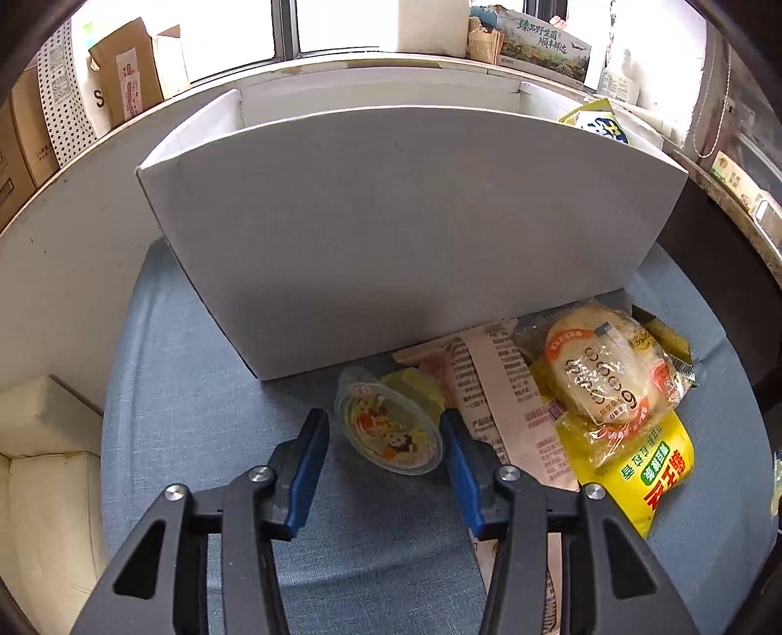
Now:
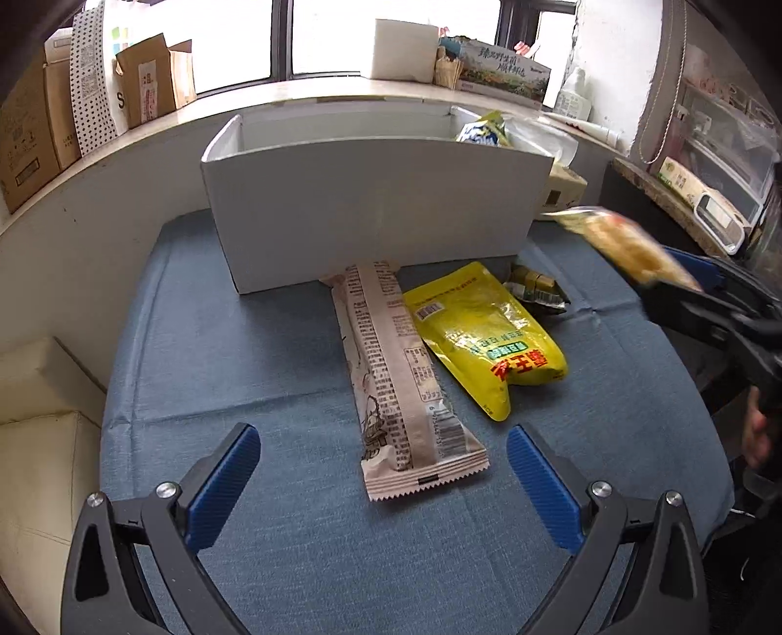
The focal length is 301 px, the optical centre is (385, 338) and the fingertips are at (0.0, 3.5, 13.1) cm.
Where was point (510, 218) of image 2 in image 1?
[629, 241]
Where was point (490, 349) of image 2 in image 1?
[644, 469]
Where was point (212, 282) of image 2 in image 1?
[216, 344]
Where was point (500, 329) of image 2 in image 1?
[644, 426]
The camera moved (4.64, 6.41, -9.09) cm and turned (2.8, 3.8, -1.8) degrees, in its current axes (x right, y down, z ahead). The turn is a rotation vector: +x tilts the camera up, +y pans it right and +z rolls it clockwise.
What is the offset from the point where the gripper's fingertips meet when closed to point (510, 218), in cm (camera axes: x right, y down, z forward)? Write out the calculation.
Same point in image 1: (629, 241)
Lens distortion: too large to triangulate
Depth ≈ 25.4 cm
Right of the camera ≈ 11.9 cm
Down from the camera ≈ -11.5 cm
Offset = (right, down, depth) − fingertips = (11.9, -11.5, 25.4) − (0.0, 3.5, 13.1) = (11.9, -15.0, 12.3) cm
Would closing now pinch that exact spot? no
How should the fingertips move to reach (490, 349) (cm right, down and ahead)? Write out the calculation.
Same point in image 1: (644, 469)
Lens distortion: too large to triangulate
Depth ≈ 18.8 cm
Right of the camera ≈ 6.8 cm
Down from the camera ≈ 0.7 cm
Offset = (right, down, depth) − fingertips = (6.8, 0.7, 18.8) − (0.0, 3.5, 13.1) = (6.8, -2.8, 5.7) cm
Would closing now pinch that exact spot? no
